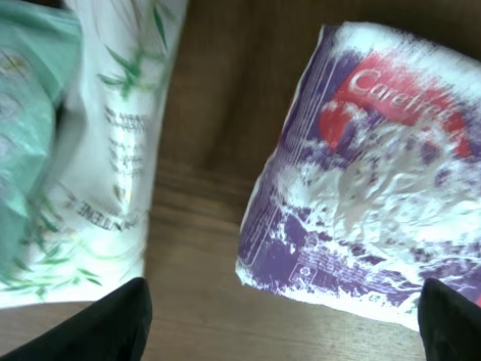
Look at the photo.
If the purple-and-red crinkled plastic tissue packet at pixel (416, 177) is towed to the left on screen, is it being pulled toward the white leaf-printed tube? Yes.
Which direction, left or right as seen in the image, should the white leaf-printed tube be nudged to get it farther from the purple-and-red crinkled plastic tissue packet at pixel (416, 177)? Left.
